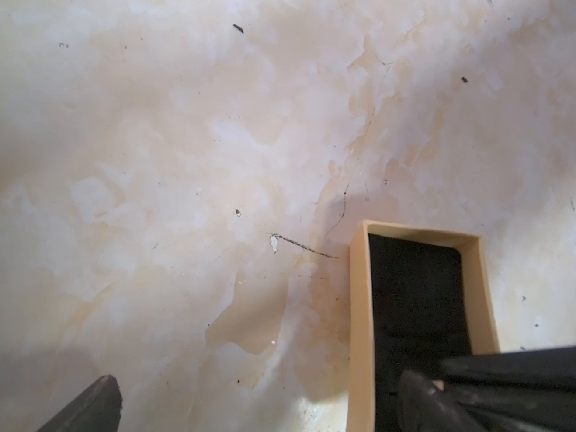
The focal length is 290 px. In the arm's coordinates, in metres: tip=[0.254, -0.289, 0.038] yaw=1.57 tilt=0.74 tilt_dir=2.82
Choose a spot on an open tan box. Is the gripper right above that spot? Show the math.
Open tan box: at (359, 317)
Spot straight below the gripper: (238, 372)
Error right in the picture ≈ 0.048 m
Error up in the picture ≈ 0.021 m
Picture right, in the arm's axes = (cos(yaw), sin(yaw)) = (cos(1.57), sin(1.57)) = (0.001, 1.000)
Picture up, in the arm's axes = (-sin(yaw), cos(yaw)) = (-1.000, 0.001)
Move = error right × picture right + error up × picture up = 0.048 × (0.001, 1.000) + 0.021 × (-1.000, 0.001) = (-0.021, 0.048) m
Target = tip + move = (0.254, -0.289) + (-0.021, 0.048) = (0.233, -0.241) m
Distance to move = √((-0.021)² + 0.048²) = 0.052 m
Lined up (within 0.02 m)? 0.052 ≥ 0.02, so no
